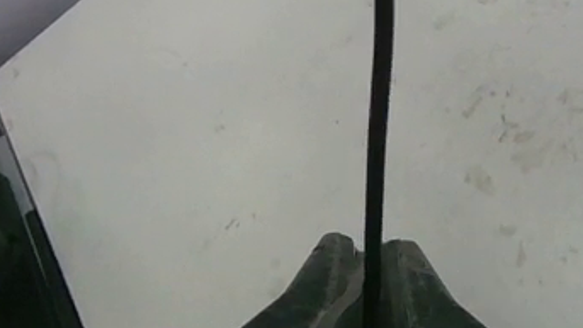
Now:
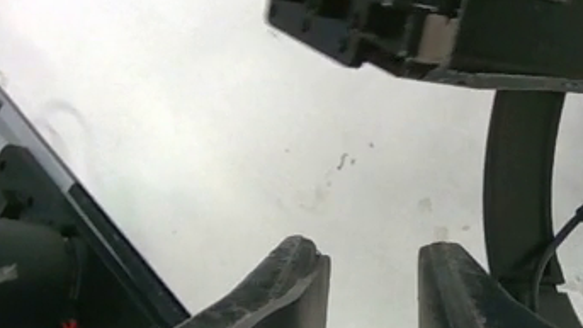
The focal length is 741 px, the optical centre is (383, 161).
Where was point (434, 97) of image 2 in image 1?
[307, 190]
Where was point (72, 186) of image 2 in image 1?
[30, 211]
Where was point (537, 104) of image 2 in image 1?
moved
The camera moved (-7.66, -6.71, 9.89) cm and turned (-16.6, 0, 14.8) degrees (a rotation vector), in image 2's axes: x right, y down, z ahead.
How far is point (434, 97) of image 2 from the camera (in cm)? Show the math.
Same point in image 1: (307, 190)
Lens distortion: small
Corrected for the turn = (307, 190) rotated by (16.6, 0, -14.8) degrees = (287, -7)
Disparity in x = 287 − 434 = -147 px
Pixels from centre = 287 − 383 = -96 px
Depth = (focal length × move right − pixels from centre × move ahead) ÷ disparity = (741 × (-7.66) − (-96) × 9.89) ÷ (-147) = (-5676.06 − (-949.44)) ÷ (-147) = -4726.62 ÷ (-147) = 32.2 cm
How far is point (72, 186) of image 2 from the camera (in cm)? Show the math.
Same point in image 1: (30, 211)
Lens distortion: small
Corrected for the turn = (30, 211) rotated by (16.6, 0, -14.8) degrees = (25, 86)
Disparity in y = 86 − 186 = -100 px
Pixels from centre = 86 − 161 = -75 px
Depth = (focal length × move down − pixels from centre × move ahead) ÷ disparity = (741 × (-6.71) − (-75) × 9.89) ÷ (-100) = (-4972.11 − (-741.75)) ÷ (-100) = -4230.36 ÷ (-100) = 42.3 cm
